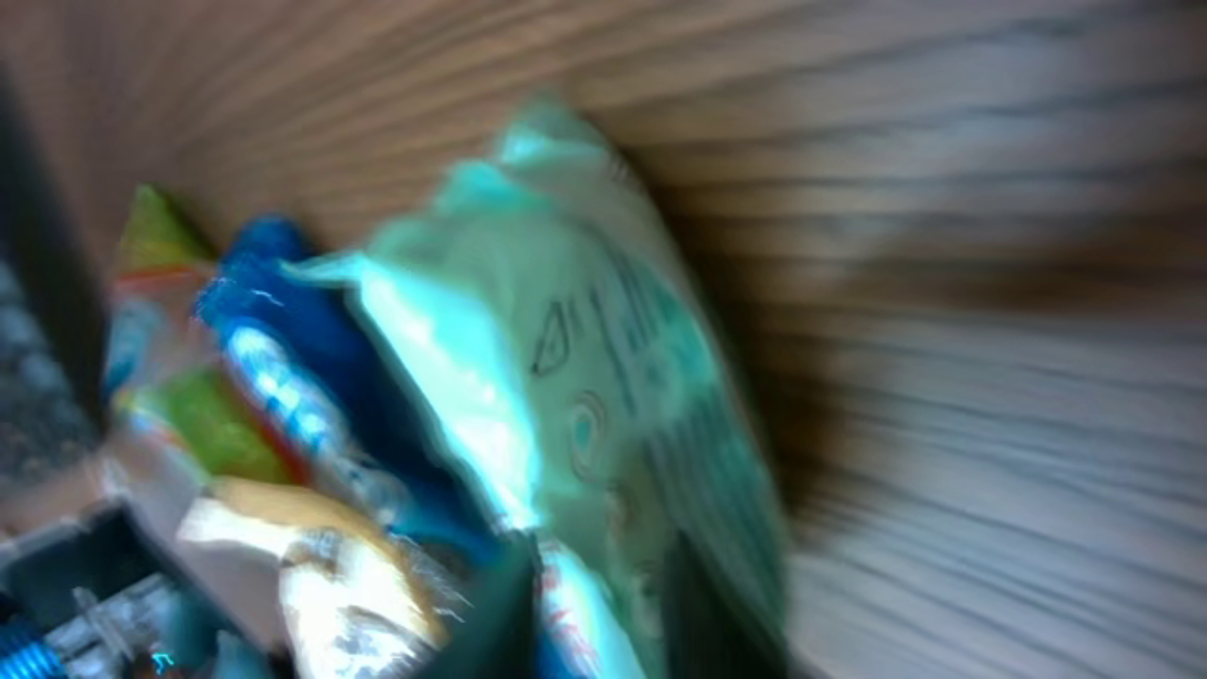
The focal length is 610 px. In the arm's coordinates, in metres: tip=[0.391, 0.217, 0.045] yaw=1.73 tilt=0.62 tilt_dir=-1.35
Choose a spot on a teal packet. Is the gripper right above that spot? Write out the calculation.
Teal packet: pixel (525, 302)
Where the gripper would land: (596, 560)
Error right in the picture ≈ -0.017 m
Error up in the picture ≈ 0.037 m
Picture right, in the arm's axes = (cos(yaw), sin(yaw)) = (cos(1.73), sin(1.73)) = (-0.159, 0.987)
Picture up, in the arm's axes = (-sin(yaw), cos(yaw)) = (-0.987, -0.159)
Move = error right × picture right + error up × picture up = -0.017 × (-0.159, 0.987) + 0.037 × (-0.987, -0.159) = (-0.034, -0.023) m
Target = tip + move = (0.391, 0.217) + (-0.034, -0.023) = (0.357, 0.194) m
Length of the move = √((-0.034)² + (-0.023)²) = 0.041 m
Lined up (within 0.02 m)? 0.041 ≥ 0.02, so no
